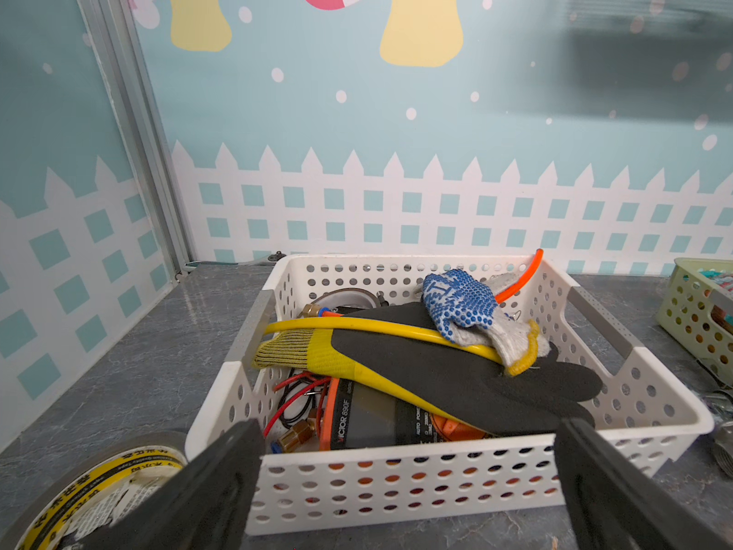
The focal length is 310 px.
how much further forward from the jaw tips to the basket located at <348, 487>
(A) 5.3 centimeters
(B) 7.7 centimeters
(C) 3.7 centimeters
C
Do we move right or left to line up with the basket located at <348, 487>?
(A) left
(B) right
A
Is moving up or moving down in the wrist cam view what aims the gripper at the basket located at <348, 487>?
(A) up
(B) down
B
